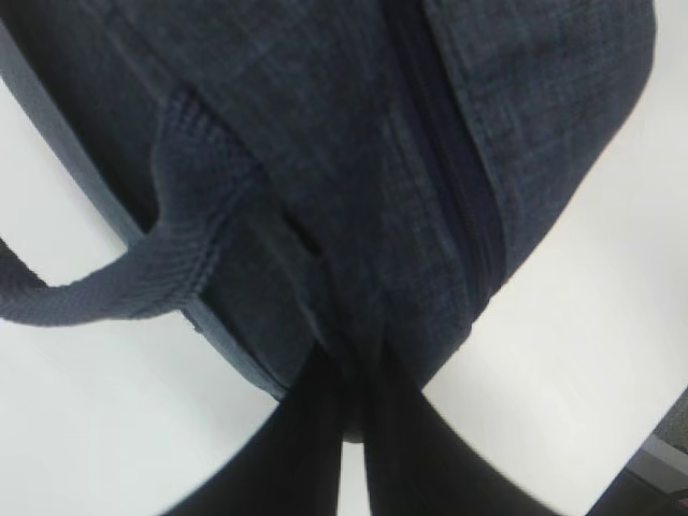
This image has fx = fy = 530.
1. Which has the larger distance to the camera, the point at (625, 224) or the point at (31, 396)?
The point at (625, 224).
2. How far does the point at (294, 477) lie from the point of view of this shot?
70 millimetres.
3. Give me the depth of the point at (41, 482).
211 millimetres.
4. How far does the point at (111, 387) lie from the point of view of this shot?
222 millimetres.
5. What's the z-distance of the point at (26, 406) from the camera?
216 millimetres.
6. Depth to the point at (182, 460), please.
218 millimetres.
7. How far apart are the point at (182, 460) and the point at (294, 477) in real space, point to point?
170 millimetres.
